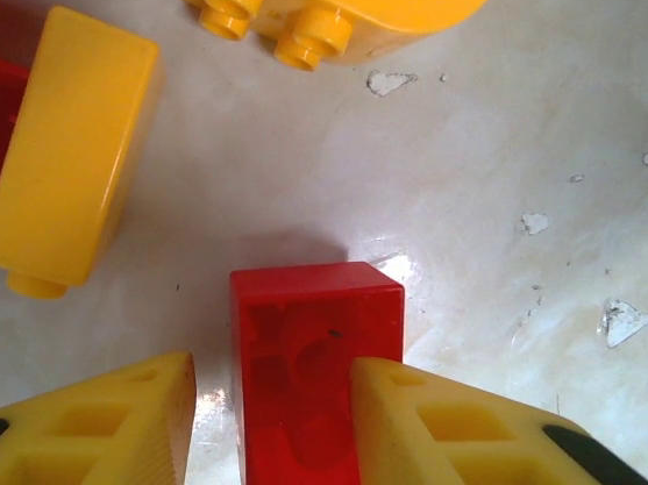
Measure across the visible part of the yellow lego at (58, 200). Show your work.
True size ~ 4.2 cm
Endpoints: (30, 295), (112, 26)
Size in the image = sqrt((112 - 30)**2 + (295 - 26)**2) = 281 px
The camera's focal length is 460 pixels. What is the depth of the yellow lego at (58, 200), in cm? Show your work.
Depth = focal length * true size / size in the image = 460 * 4.2 / 281 = 6.9 cm
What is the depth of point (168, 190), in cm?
10.0
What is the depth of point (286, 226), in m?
0.106
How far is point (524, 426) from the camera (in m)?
0.064
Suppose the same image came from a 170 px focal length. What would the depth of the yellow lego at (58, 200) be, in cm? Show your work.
Depth = focal length * true size / size in the image = 170 * 4.2 / 281 = 2.5 cm
